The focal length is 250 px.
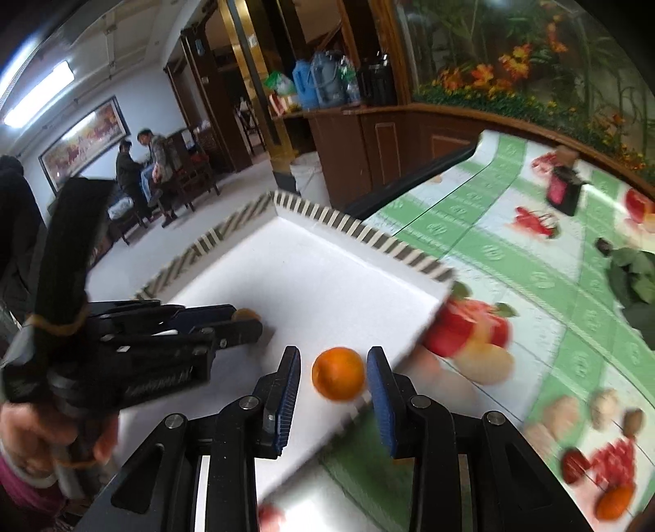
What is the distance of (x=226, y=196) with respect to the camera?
8.522ft

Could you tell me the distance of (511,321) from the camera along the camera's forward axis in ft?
0.533

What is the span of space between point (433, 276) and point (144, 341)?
0.627 feet

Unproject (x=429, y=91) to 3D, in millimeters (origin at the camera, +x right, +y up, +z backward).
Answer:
(485, 972, -867)

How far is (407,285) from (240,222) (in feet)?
0.627

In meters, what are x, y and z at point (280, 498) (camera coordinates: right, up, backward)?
(-0.031, -0.131, -0.118)

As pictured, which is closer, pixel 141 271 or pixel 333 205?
pixel 333 205

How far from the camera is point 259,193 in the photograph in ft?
7.721

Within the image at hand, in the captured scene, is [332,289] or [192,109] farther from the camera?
[192,109]

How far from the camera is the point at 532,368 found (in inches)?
5.23

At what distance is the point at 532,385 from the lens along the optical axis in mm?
125

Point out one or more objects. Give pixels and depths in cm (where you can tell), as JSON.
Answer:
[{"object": "kiwi", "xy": [247, 316]}, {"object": "green fruit-print tablecloth", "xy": [544, 287], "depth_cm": 17.1}, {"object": "box", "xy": [356, 233], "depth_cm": 21.8}, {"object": "orange", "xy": [338, 373], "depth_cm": 14.1}]

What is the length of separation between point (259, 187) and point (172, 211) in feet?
4.046

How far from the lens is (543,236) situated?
21.0 centimetres

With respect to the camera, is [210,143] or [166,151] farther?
[210,143]

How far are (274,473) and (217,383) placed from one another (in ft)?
0.277

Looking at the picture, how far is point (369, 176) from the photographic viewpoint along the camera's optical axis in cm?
132.1

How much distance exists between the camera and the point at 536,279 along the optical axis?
178 mm
